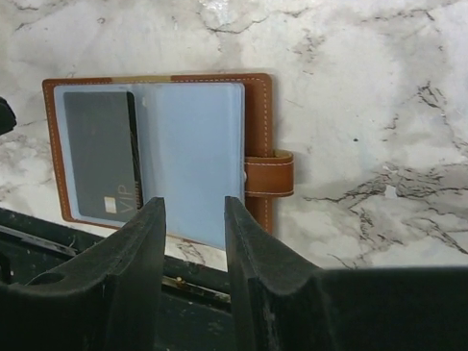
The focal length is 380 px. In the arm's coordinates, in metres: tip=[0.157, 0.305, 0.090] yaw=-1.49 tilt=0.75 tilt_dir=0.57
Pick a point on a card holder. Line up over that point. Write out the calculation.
Card holder: at (267, 166)
Where the gripper would land: (241, 170)
Error right in the image ≈ 0.014 m
Error up in the image ≈ 0.004 m
Image right, in the arm's axes = (cos(yaw), sin(yaw)) = (cos(-1.49), sin(-1.49)) = (0.081, -0.997)
Image up, in the arm's axes = (-sin(yaw), cos(yaw)) = (0.997, 0.081)
Move = error right * image right + error up * image up = 0.014 * (0.081, -0.997) + 0.004 * (0.997, 0.081) = (0.005, -0.014) m
Goal = tip + move = (0.157, 0.305) + (0.005, -0.014) = (0.162, 0.291) m
Distance to move = sqrt(0.005^2 + (-0.014)^2) = 0.015 m
Lined up to begin with (within 0.02 m)? 0.015 < 0.02, so yes
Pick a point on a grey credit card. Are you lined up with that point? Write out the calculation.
Grey credit card: at (101, 118)
Where the gripper would land: (241, 170)
Error right in the image ≈ -0.093 m
Error up in the image ≈ 0.025 m
Image right, in the arm's axes = (cos(yaw), sin(yaw)) = (cos(-1.49), sin(-1.49)) = (0.081, -0.997)
Image up, in the arm's axes = (-sin(yaw), cos(yaw)) = (0.997, 0.081)
Move = error right * image right + error up * image up = -0.093 * (0.081, -0.997) + 0.025 * (0.997, 0.081) = (0.017, 0.095) m
Goal = tip + move = (0.157, 0.305) + (0.017, 0.095) = (0.174, 0.400) m
Distance to move = sqrt(0.017^2 + 0.095^2) = 0.097 m
Lined up (within 0.02 m)? 0.097 >= 0.02, so no
